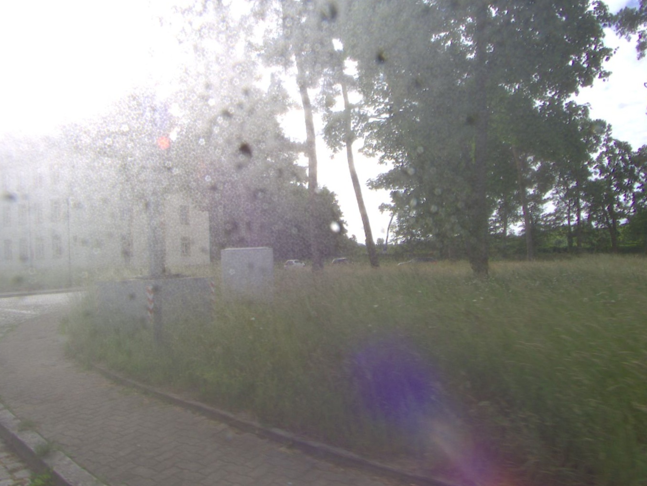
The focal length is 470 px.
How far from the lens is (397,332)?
5027mm

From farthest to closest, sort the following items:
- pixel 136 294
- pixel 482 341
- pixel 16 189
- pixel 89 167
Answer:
pixel 16 189, pixel 89 167, pixel 136 294, pixel 482 341

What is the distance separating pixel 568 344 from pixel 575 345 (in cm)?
52

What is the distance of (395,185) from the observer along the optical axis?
19.0 metres

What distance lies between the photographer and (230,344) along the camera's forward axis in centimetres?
559

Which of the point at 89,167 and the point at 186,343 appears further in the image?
the point at 89,167

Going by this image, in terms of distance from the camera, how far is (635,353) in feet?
11.3

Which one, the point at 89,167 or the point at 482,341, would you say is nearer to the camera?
the point at 482,341

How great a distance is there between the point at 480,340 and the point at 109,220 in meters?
46.9

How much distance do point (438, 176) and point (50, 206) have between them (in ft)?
139

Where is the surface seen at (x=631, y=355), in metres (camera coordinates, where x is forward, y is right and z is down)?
(3.48, 2.22, 0.78)

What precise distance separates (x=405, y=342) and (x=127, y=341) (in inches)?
164

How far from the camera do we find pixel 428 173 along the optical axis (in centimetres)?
1719

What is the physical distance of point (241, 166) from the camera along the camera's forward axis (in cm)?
1083

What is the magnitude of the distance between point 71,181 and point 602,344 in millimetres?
49361

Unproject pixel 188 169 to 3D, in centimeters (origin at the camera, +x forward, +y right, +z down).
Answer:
(2074, -603, -315)

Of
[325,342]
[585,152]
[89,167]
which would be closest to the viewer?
[325,342]

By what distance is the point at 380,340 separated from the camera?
4283mm

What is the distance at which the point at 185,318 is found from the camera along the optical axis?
6.21m

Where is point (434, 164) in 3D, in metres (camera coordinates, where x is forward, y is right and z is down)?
(17.17, 3.94, -2.68)

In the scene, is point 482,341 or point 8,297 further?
point 8,297

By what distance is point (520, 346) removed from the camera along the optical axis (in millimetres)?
4020

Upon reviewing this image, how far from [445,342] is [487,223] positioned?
45.5 ft
